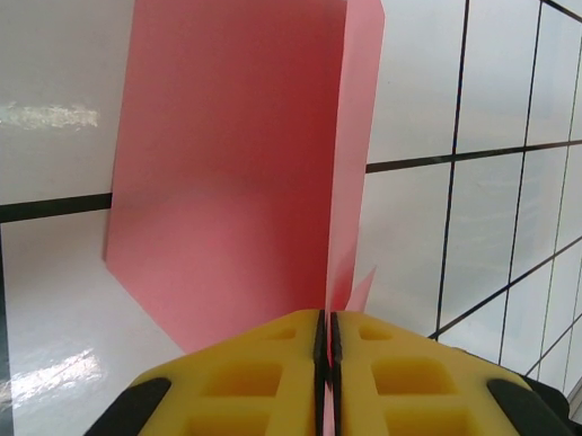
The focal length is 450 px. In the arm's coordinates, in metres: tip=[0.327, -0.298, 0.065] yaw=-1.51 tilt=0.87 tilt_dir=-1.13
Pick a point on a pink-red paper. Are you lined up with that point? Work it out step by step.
Pink-red paper: pixel (246, 121)
Where the gripper would land if lowered straight down: (191, 263)
Gap right in the picture ≈ 0.020 m
Gap up in the picture ≈ 0.040 m
Picture right, in the arm's axes = (cos(yaw), sin(yaw)) = (cos(-1.51), sin(-1.51)) = (0.061, -0.998)
Picture up, in the arm's axes = (-sin(yaw), cos(yaw)) = (0.998, 0.061)
Move = gap right · picture right + gap up · picture up = 0.020 · (0.061, -0.998) + 0.040 · (0.998, 0.061) = (0.041, -0.018) m
Goal = tip + move = (0.327, -0.298) + (0.041, -0.018) = (0.368, -0.316) m
Length of the move = √(0.041² + (-0.018)²) = 0.045 m
Lined up (within 0.02 m)? 0.045 ≥ 0.02, so no
